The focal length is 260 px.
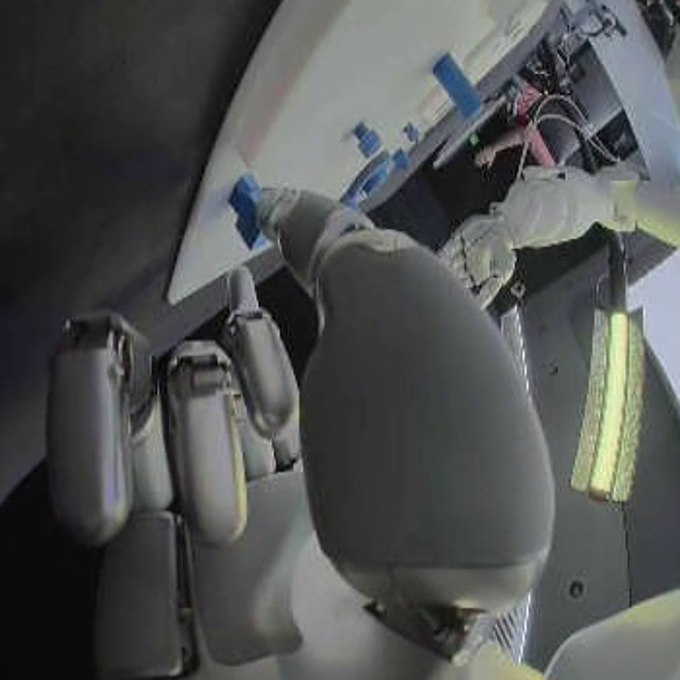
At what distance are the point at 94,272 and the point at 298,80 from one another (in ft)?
0.343

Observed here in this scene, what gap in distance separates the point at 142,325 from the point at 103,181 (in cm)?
12.4

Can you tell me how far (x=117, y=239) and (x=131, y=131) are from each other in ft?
0.145

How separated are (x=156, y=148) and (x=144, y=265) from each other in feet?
0.203

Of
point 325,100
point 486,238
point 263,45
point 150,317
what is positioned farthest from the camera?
point 486,238

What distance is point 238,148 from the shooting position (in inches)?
3.33

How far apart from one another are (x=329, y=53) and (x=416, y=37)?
2.24 inches

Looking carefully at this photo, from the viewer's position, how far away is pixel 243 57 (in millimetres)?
63

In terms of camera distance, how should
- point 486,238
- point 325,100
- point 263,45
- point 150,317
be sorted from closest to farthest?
point 263,45 → point 325,100 → point 150,317 → point 486,238

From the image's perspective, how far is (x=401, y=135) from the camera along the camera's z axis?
0.265 m

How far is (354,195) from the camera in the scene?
0.292m

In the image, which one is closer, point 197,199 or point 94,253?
point 94,253

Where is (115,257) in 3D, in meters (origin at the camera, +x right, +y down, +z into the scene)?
(-0.098, -0.028, 0.086)

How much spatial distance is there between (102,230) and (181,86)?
0.053 m

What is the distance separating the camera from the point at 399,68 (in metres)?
0.104

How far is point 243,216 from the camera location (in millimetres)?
114

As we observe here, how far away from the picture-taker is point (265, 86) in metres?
0.070

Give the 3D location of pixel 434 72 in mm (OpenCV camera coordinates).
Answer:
(63, -134, 127)

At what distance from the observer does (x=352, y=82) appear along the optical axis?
0.089 meters

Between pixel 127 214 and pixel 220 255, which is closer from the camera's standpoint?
pixel 127 214

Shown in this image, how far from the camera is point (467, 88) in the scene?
122 mm

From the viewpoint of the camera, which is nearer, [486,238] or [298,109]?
[298,109]

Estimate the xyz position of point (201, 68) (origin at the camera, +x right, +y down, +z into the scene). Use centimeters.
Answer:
(-4.2, -6.7, 5.6)
